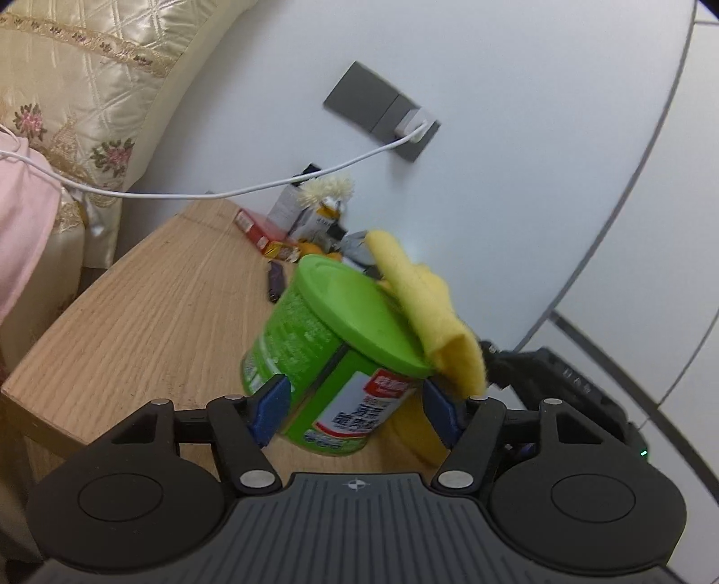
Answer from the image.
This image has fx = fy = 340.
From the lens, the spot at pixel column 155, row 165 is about 402 mm away.
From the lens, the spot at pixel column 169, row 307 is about 188 mm away.
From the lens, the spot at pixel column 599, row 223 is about 590 mm away.
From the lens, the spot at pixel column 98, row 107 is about 244 mm away.
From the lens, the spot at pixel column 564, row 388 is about 153 mm away.
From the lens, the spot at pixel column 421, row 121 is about 396 mm away.
